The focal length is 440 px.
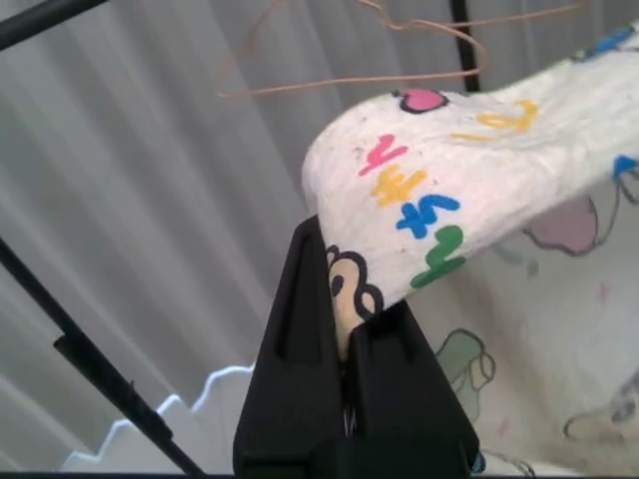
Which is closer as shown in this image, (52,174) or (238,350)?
(52,174)

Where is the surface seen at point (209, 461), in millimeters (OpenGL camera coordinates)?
(-325, -659, -1253)

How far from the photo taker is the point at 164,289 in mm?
1288

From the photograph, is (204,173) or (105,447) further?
(105,447)

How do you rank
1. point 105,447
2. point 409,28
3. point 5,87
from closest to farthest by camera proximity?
point 5,87
point 409,28
point 105,447

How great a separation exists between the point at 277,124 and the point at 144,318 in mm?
714

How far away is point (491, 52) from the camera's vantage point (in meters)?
1.261

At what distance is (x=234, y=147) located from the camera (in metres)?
1.174

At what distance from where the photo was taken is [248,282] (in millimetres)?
1366

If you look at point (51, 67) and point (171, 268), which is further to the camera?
point (171, 268)

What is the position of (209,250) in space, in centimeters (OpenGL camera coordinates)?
(-33.0, -3.5, -128.1)

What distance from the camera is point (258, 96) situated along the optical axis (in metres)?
1.137

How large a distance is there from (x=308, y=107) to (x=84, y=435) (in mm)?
1290

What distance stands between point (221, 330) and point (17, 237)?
65.2 centimetres

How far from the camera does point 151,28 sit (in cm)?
99.5

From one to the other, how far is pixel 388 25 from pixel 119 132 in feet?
2.425

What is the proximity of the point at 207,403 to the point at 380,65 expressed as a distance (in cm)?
118.8

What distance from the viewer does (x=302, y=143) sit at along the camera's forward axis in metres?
1.223

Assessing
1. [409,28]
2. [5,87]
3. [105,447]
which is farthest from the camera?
[105,447]

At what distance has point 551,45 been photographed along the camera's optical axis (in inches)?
52.05

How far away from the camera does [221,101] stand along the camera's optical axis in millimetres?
1113

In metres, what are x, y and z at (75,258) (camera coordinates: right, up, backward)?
(-0.679, -0.054, -1.156)

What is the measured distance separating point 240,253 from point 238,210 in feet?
0.455
